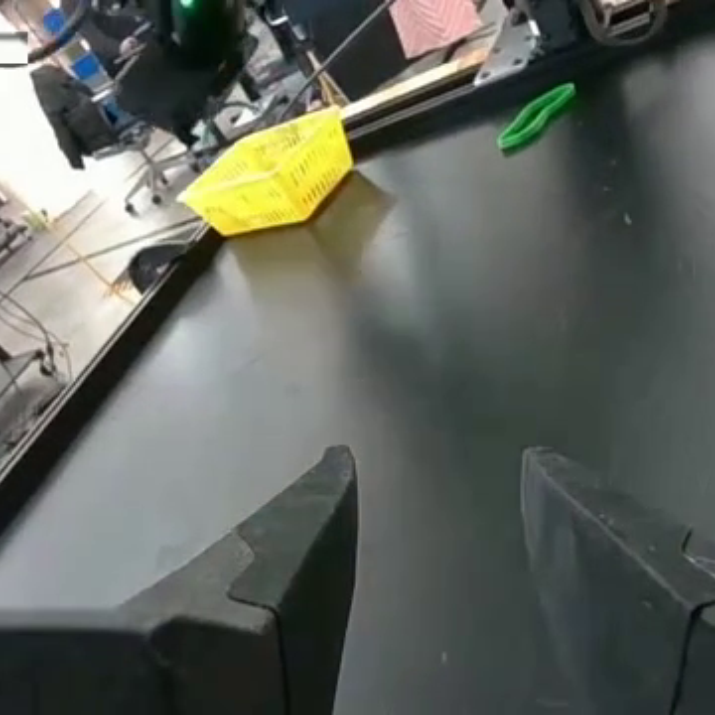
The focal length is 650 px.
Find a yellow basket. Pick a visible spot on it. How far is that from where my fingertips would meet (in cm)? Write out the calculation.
Where the fingertips would meet: at (442, 477), depth: about 11.0 cm
Yellow basket: at (265, 187), depth: about 57.1 cm
Forward = object depth - fingertip depth = 57.1 - 11.0 = 46.1 cm
Right of the fingertips: about -11.5 cm
Down from the fingertips: about -17.6 cm
Total distance = sqrt(forward^2 + right^2 + down^2) = sqrt(46.1^2 + (-11.5)^2 + (-17.6)^2) = 50.7 cm
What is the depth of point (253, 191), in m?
0.58
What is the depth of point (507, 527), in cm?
24.8
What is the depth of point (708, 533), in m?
0.21
